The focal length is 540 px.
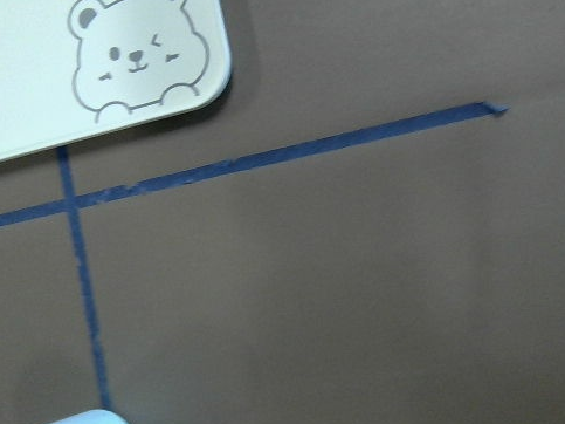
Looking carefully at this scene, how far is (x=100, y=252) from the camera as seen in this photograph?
413mm

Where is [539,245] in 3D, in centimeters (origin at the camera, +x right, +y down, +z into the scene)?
(16.1, 2.1, 33.4)

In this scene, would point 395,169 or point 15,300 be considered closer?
point 395,169

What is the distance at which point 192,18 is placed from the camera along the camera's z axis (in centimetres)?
39.3

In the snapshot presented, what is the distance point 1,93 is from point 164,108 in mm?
143

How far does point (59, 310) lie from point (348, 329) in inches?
8.80

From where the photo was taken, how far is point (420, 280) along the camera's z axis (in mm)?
352

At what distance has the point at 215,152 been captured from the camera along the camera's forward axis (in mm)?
390

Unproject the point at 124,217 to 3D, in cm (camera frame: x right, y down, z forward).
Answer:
(-11.8, 0.4, 40.8)

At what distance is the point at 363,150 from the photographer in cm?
36.3

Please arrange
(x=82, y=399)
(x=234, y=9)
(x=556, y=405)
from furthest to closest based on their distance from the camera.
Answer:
(x=82, y=399) → (x=234, y=9) → (x=556, y=405)

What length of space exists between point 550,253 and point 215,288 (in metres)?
0.223

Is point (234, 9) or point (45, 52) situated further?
point (45, 52)

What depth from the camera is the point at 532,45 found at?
13.20 inches

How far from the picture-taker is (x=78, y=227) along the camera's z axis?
41.8cm

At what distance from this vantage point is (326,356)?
0.368 metres

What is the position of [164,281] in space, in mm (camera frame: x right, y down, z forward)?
(-86, 51, 400)

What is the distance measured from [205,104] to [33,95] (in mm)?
148

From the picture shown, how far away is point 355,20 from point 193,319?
9.37 inches

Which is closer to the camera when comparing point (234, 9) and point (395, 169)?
point (395, 169)

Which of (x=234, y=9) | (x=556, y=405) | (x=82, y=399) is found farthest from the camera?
(x=82, y=399)

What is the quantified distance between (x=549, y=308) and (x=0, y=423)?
1.365ft

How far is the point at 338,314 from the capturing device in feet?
1.201
